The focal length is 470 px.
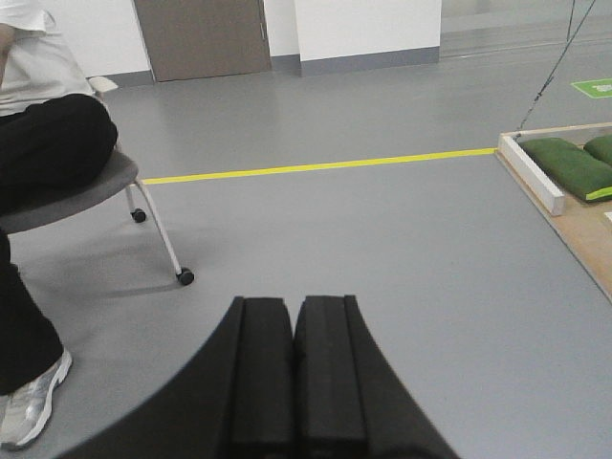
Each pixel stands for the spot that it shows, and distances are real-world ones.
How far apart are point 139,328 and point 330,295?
0.565 metres

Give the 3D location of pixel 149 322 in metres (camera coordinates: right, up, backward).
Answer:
(-0.429, -0.336, -1.398)

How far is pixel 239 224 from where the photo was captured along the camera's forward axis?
1.803m

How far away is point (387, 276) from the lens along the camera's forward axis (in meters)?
1.444

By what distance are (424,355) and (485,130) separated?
1420mm

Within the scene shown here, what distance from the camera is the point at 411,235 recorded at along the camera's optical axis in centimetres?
160.5

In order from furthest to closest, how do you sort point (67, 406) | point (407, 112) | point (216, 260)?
1. point (407, 112)
2. point (216, 260)
3. point (67, 406)

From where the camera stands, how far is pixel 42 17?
4.145 feet

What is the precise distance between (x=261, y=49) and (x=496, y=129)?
6.335 ft

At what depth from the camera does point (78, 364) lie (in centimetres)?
129.3

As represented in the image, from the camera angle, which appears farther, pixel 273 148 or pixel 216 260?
pixel 273 148

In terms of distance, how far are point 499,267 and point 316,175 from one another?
34.75 inches

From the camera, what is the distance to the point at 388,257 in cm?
152.3

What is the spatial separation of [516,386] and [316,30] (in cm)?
268.1

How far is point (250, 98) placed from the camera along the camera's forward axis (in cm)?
309.4

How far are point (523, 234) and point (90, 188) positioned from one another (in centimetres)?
131.1

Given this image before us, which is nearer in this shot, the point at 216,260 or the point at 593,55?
the point at 216,260

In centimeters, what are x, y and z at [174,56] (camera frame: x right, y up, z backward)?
(-91.3, 114.7, -358.5)

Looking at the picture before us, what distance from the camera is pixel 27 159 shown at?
105.4cm

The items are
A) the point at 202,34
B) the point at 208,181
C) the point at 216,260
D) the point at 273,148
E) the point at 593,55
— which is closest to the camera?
the point at 216,260

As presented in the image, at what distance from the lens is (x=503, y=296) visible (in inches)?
51.81

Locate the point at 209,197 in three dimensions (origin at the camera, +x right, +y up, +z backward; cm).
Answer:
(-36.5, 4.8, -201.6)

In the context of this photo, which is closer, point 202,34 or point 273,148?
point 273,148
